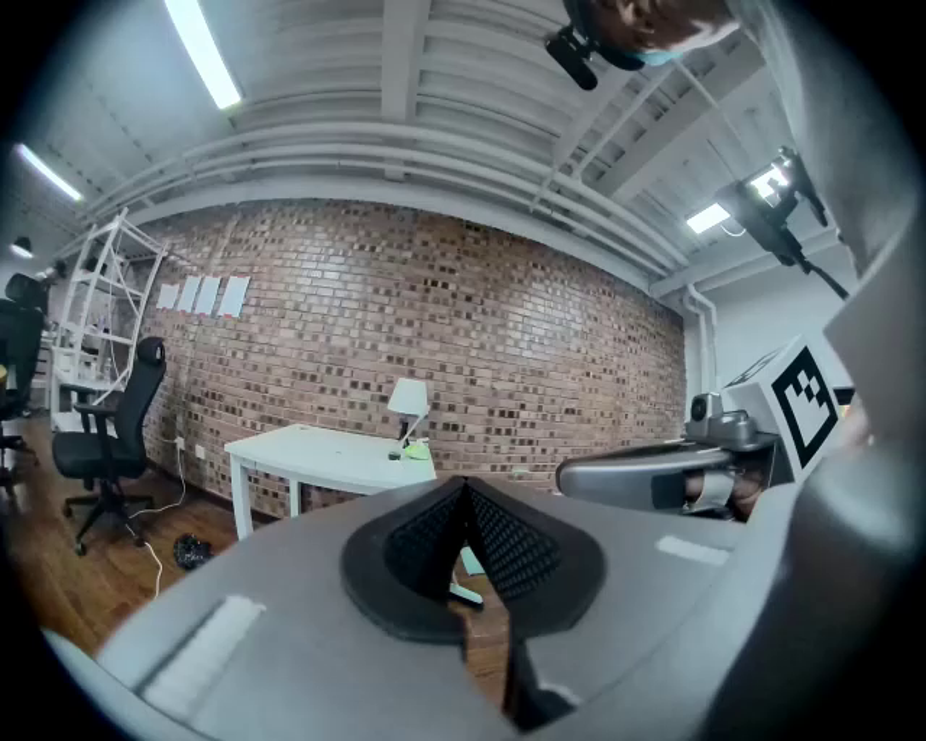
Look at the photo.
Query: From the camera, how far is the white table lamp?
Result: About 105.8 centimeters
